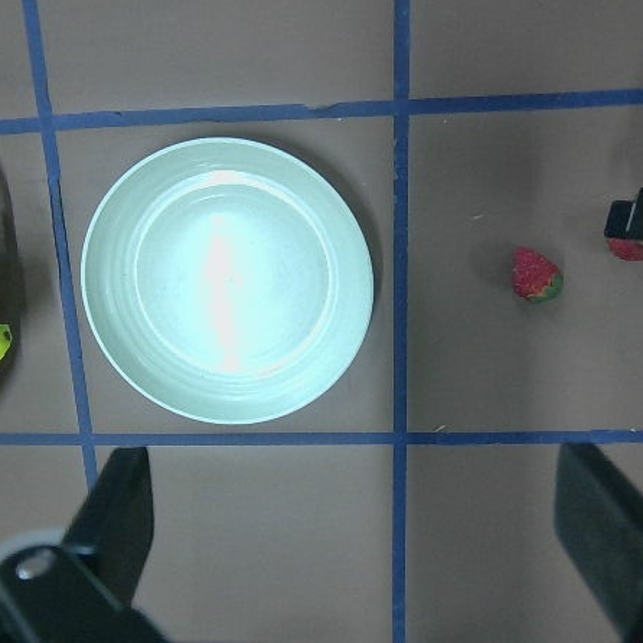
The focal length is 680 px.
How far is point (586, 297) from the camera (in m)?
0.463
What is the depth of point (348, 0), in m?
0.423
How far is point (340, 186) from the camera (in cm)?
45.4
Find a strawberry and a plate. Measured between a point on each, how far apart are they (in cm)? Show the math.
Strawberry: at (538, 276), depth ~ 43.3 cm
Plate: at (227, 267), depth ~ 46.6 cm
Difference in the image plane ~ 20.4 cm
Depth difference = 46.6 - 43.3 = 3.3 cm
Total distance = sqrt(difference in the image plane**2 + depth difference**2) = sqrt(20.4**2 + 3.3**2) = 20.7 cm
